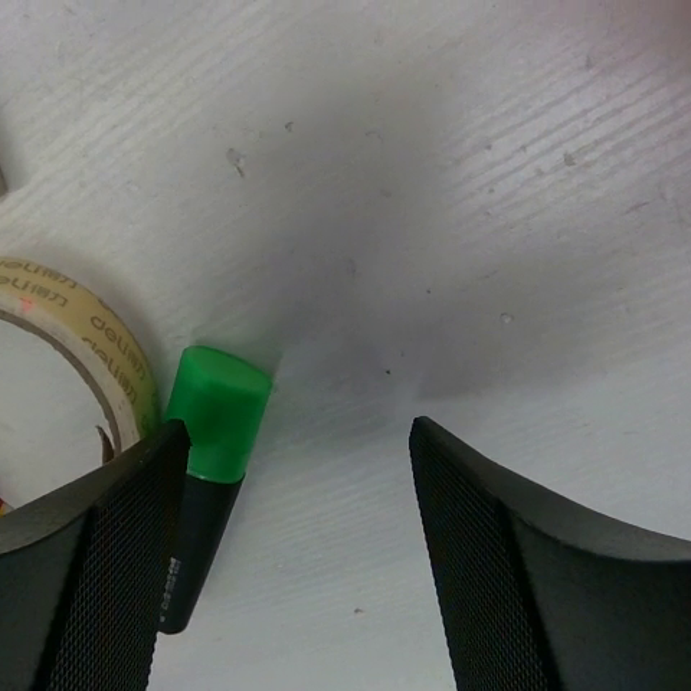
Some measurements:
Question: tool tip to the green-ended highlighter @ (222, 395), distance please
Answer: Roughly 2.1 centimeters.

